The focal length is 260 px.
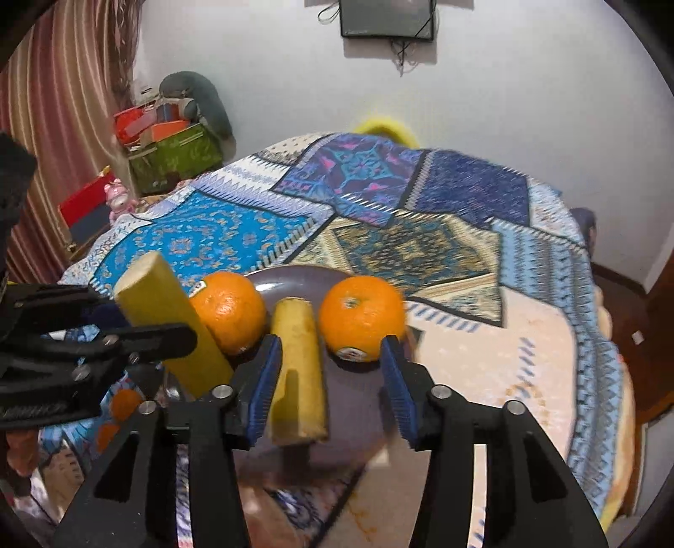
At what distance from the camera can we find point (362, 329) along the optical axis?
0.16m

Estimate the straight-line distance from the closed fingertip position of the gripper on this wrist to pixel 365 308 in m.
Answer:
0.05

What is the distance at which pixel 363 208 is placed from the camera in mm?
377

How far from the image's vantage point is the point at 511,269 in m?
0.27

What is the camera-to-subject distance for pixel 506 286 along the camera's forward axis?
0.823ft

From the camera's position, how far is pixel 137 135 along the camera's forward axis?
1005 mm

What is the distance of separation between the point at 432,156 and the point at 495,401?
456 mm

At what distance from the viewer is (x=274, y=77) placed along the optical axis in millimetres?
1023

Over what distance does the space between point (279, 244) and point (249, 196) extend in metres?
0.15

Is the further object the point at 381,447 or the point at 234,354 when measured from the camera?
the point at 234,354

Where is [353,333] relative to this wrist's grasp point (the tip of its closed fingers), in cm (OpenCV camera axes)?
(1.4, -0.2, 3.3)

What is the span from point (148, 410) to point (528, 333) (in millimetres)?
277

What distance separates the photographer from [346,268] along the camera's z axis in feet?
0.97

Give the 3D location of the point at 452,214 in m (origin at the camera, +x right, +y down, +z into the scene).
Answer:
(0.177, -0.093, 0.337)

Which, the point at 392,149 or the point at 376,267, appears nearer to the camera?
the point at 376,267

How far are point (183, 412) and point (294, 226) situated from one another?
0.28 m

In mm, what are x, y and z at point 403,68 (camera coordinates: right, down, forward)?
(326, -916, 824)

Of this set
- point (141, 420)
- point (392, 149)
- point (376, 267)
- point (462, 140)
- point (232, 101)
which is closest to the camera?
point (141, 420)

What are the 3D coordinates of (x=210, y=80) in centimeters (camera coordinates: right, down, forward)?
(-70.2, -118.4, 109.2)

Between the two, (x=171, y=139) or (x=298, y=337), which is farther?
(x=171, y=139)

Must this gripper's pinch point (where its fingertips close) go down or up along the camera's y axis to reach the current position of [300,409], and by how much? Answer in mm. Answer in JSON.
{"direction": "down", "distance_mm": 37}

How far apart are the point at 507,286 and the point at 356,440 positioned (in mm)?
239

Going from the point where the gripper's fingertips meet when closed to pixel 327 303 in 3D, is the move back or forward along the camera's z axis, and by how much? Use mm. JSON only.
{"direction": "forward", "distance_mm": 52}

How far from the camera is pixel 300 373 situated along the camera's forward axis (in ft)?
0.49

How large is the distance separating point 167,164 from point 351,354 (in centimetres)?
143.0

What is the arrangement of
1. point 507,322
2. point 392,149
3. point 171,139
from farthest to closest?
point 171,139
point 392,149
point 507,322

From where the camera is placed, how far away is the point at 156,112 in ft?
3.26
